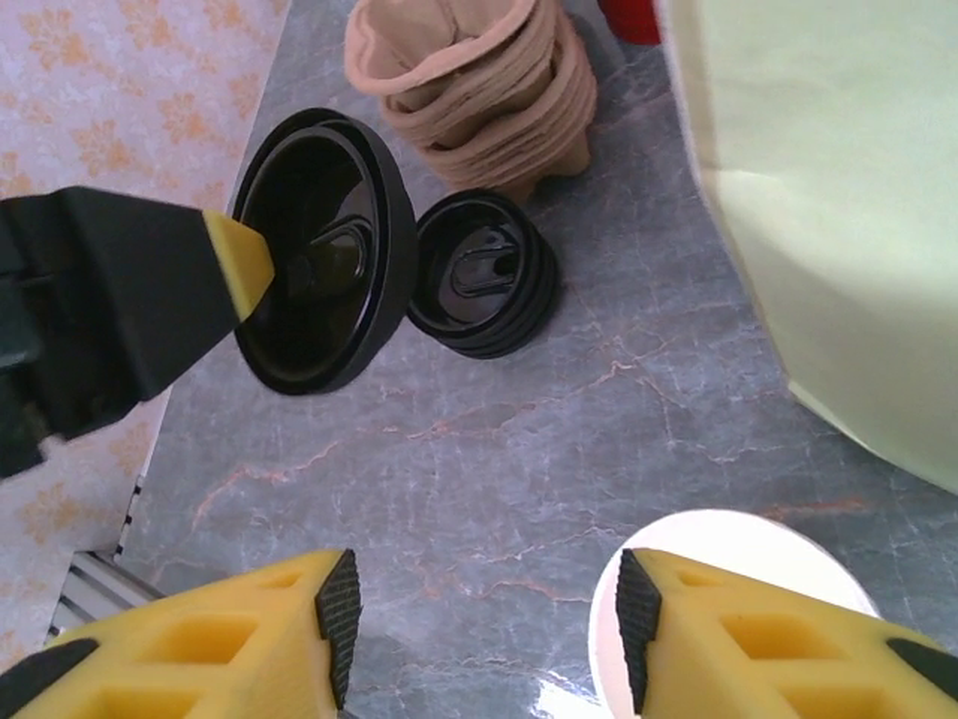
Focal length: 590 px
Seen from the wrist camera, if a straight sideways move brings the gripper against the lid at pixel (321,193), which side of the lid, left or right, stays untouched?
left
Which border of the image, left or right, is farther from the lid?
right
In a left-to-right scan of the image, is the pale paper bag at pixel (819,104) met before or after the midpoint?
after
